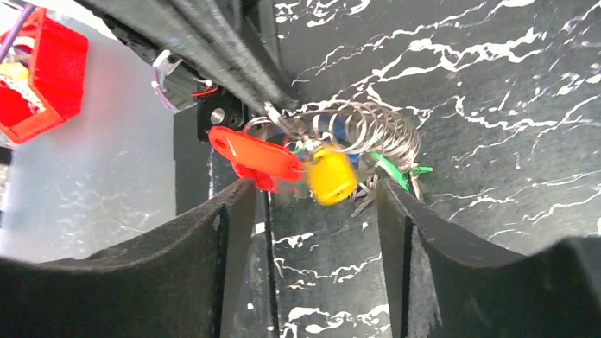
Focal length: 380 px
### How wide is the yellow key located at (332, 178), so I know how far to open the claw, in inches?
0.8 in

